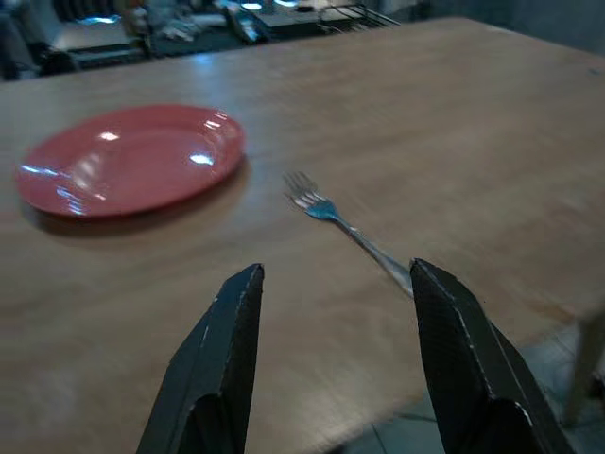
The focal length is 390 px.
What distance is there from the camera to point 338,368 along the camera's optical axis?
0.630 feet

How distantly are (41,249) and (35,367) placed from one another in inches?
3.94

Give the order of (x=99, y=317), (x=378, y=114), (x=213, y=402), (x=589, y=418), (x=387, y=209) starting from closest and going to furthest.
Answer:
(x=213, y=402) → (x=99, y=317) → (x=387, y=209) → (x=378, y=114) → (x=589, y=418)

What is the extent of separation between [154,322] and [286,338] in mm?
76

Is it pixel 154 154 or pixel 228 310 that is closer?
pixel 228 310

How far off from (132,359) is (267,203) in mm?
144

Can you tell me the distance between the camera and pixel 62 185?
12.39 inches

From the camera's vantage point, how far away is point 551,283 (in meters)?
0.227

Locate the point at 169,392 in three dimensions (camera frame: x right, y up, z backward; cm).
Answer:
(-2.4, -3.0, -6.9)

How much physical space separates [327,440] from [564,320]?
142 millimetres

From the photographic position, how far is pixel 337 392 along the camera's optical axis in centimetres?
18.3

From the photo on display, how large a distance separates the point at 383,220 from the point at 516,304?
10.0cm

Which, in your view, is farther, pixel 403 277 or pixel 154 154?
pixel 154 154

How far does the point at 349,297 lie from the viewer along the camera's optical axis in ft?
0.739

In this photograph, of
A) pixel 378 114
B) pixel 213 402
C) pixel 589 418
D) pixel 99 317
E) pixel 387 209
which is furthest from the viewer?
pixel 589 418

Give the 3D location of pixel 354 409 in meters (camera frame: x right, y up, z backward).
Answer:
(0.022, -0.084, -0.176)

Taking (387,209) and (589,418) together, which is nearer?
(387,209)

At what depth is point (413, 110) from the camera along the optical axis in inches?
16.60

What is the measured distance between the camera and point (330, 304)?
0.729 feet

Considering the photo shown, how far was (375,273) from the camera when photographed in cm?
23.9

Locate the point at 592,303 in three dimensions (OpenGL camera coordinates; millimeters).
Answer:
(160, -43, -215)

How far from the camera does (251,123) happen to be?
411mm

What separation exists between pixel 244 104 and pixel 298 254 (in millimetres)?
265
